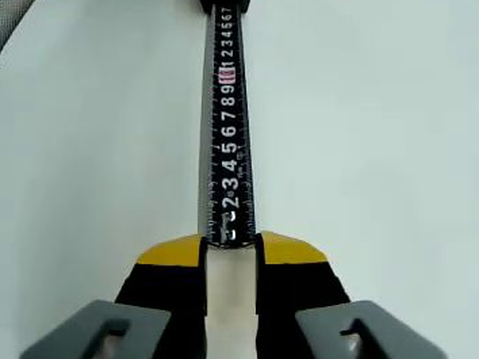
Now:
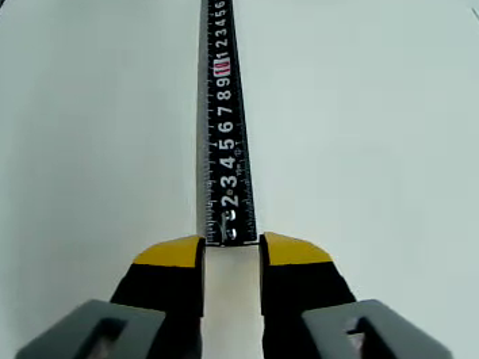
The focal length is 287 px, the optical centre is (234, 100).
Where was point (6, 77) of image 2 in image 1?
[1, 138]
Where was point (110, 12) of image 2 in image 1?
[107, 72]
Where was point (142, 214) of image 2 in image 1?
hidden
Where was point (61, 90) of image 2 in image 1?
[55, 159]
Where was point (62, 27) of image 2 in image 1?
[58, 86]
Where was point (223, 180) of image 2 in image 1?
moved
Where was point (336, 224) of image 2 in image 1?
hidden
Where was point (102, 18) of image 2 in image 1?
[98, 78]
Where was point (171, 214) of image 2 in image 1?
hidden
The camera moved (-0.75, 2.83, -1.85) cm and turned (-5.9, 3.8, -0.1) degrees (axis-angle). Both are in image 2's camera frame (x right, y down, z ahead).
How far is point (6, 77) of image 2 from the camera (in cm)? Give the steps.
Match in image 1: (1, 138)
Lens distortion: too large to triangulate
Depth by eye ~ 16.4 cm
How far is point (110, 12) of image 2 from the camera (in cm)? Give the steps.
Match in image 1: (107, 72)
Lens distortion: too large to triangulate
Depth by eye ~ 20.3 cm
